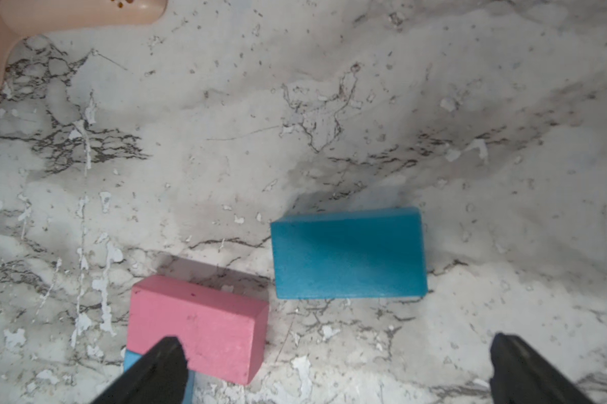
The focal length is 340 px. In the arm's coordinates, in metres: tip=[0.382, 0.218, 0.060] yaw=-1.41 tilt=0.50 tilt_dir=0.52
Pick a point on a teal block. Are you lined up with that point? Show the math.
Teal block: pixel (347, 253)
Going straight down, the gripper lands at: (350, 307)
Gap right in the image ≈ -0.001 m
Gap up in the image ≈ 0.019 m
Image right, in the arm's axes = (cos(yaw), sin(yaw)) = (cos(-1.41), sin(-1.41)) = (0.160, -0.987)
Image up, in the arm's axes = (-sin(yaw), cos(yaw)) = (0.987, 0.160)
Move = gap right * image right + gap up * image up = -0.001 * (0.160, -0.987) + 0.019 * (0.987, 0.160) = (0.019, 0.004) m
New position = tip + move = (0.382, 0.218) + (0.019, 0.004) = (0.401, 0.222) m
Length of the move = sqrt(0.019^2 + 0.004^2) = 0.019 m
Lined up (within 0.02 m)? 0.019 < 0.02, so yes
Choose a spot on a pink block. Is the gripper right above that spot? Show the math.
Pink block: pixel (198, 326)
Going straight down, the gripper lands at: (350, 307)
Gap right in the image ≈ -0.065 m
Gap up in the image ≈ -0.014 m
Image right, in the arm's axes = (cos(yaw), sin(yaw)) = (cos(-1.41), sin(-1.41)) = (0.160, -0.987)
Image up, in the arm's axes = (-sin(yaw), cos(yaw)) = (0.987, 0.160)
Move = gap right * image right + gap up * image up = -0.065 * (0.160, -0.987) + (-0.014) * (0.987, 0.160) = (-0.024, 0.062) m
New position = tip + move = (0.382, 0.218) + (-0.024, 0.062) = (0.358, 0.280) m
Length of the move = sqrt((-0.024)^2 + 0.062^2) = 0.066 m
Lined up (within 0.02 m)? 0.066 >= 0.02, so no
